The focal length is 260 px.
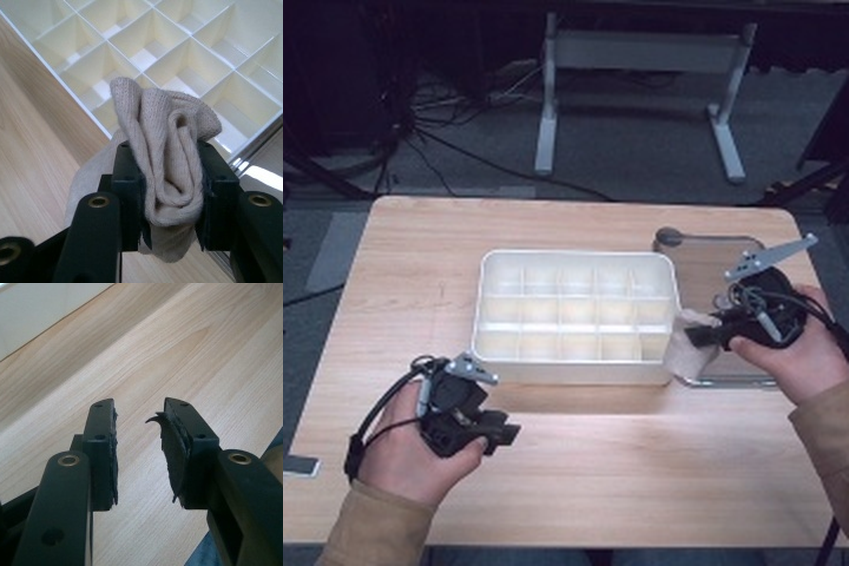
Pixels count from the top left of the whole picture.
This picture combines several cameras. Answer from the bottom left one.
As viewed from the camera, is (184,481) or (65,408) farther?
(65,408)

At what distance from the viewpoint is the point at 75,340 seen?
218mm

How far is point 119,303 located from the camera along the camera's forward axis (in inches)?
9.51

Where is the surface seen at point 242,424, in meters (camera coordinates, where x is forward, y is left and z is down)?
(0.249, -0.094, 0.001)

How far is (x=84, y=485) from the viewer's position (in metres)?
0.06

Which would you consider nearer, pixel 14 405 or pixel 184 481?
pixel 184 481

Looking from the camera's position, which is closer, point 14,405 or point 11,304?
point 11,304

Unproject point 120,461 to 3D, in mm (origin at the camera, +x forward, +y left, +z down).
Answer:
(203, 17, 30)

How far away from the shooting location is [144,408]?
0.728 ft

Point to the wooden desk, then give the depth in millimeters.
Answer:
[19,419], 187 millimeters

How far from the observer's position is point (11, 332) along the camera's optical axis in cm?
17.0

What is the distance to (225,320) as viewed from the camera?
277mm

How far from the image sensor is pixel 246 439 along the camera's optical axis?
0.25 m

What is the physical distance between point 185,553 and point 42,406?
0.526 ft

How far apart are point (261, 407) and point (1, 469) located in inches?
9.41

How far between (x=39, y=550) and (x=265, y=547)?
0.144 feet

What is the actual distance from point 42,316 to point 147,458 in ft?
0.45

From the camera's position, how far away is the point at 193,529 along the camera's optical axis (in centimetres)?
20.8
